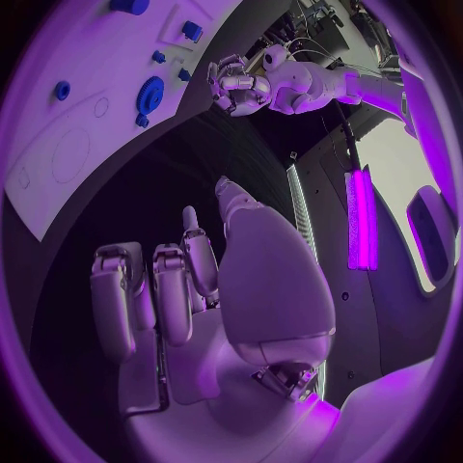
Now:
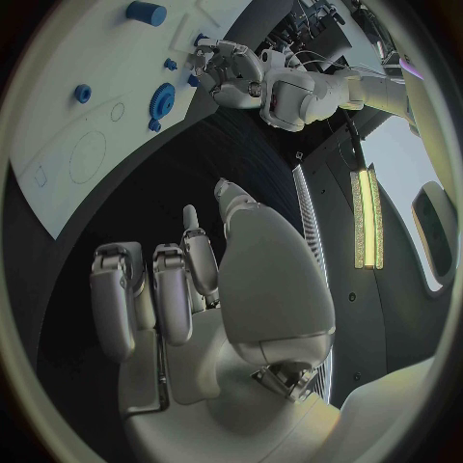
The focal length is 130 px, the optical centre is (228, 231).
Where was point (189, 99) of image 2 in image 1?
[180, 94]
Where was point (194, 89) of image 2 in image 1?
[185, 83]
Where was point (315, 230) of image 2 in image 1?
[309, 228]
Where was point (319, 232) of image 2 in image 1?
[313, 231]
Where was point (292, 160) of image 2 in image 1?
[286, 160]
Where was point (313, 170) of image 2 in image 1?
[308, 170]
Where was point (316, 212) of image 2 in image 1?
[310, 211]
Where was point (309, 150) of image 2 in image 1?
[303, 150]
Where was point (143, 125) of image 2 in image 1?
[130, 121]
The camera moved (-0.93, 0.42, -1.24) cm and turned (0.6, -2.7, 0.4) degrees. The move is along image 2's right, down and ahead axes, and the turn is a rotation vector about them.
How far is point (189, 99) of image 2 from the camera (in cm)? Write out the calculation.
In image 1: (180, 94)
Lens distortion: too large to triangulate
Depth by eye ≈ 27.7 cm
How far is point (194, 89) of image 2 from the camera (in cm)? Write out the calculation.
In image 1: (185, 83)
Lens distortion: too large to triangulate
Depth by eye ≈ 25.5 cm
